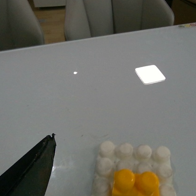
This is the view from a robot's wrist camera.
| TCP aim correction toward the block at [135, 185] | right: 2.7 centimetres; down: 16.1 centimetres |
| tool tip to the block at [135, 185] along axis | 7.5 centimetres |
